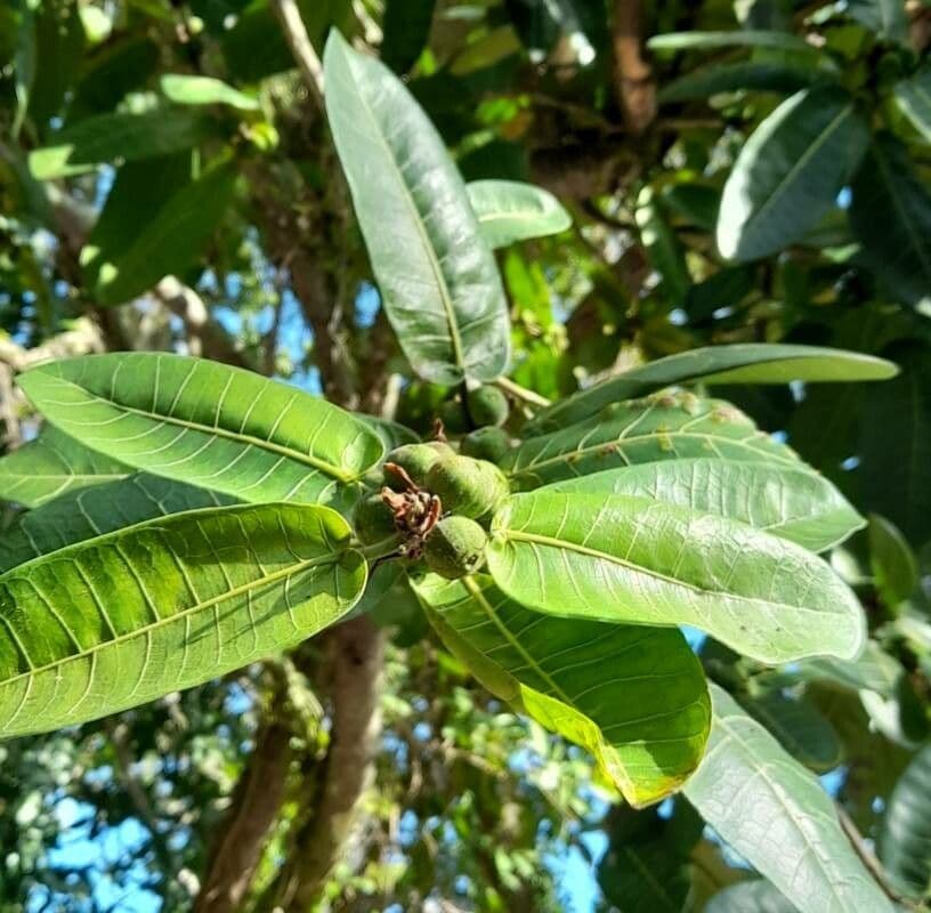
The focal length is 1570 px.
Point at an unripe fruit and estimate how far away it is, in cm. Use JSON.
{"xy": [467, 485], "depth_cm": 35.3}
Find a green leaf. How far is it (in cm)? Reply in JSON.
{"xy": [672, 573], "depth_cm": 32.9}
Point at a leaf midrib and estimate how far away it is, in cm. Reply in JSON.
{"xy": [649, 571], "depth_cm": 33.1}
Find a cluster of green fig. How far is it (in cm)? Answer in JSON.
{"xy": [440, 494], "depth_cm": 35.6}
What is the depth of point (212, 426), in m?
0.363
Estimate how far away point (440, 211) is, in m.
0.440
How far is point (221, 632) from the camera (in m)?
0.325
